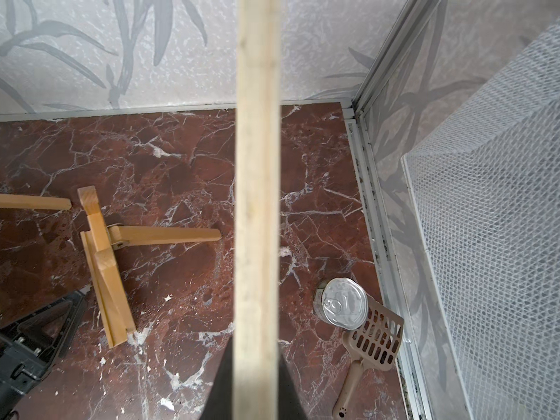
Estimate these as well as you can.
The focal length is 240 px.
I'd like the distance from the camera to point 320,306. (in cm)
41.4 cm

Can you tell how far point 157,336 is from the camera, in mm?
401 mm

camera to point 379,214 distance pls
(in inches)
22.6 in

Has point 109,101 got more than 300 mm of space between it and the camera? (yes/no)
yes

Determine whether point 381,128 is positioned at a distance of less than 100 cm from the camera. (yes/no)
yes

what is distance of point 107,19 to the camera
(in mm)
372 mm

